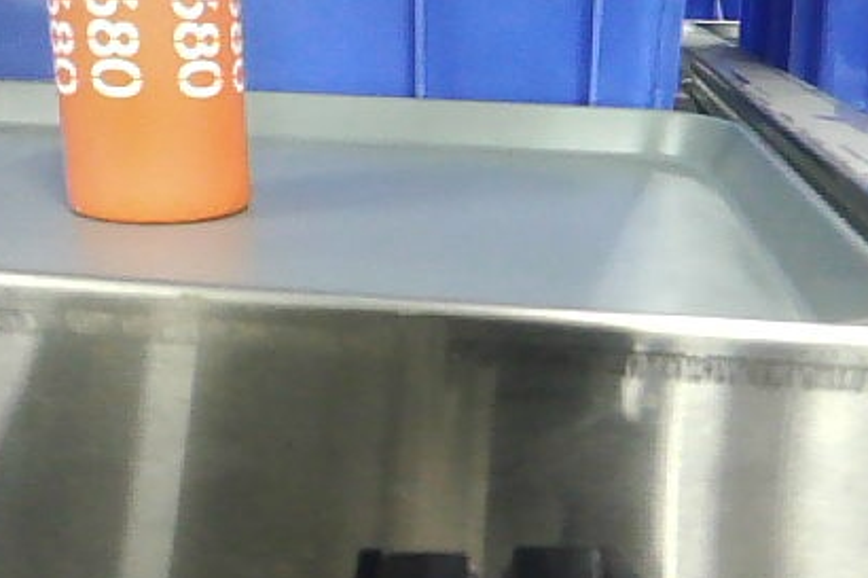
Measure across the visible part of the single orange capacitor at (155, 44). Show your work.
Physical span ≈ 4.5 cm
Endpoints: (53, 50), (243, 39)
Span in the image = √((243 - 53)² + (50 - 39)²) = 190 px
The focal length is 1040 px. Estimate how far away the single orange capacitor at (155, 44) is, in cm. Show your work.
Depth = focal length × physical span / span in the image = 1040 × 4.5 / 190 = 24.6 cm
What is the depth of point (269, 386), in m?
0.175
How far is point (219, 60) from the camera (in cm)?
26.1
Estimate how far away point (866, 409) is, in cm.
16.7
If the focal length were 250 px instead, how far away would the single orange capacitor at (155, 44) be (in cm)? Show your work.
Depth = focal length × physical span / span in the image = 250 × 4.5 / 190 = 5.9 cm
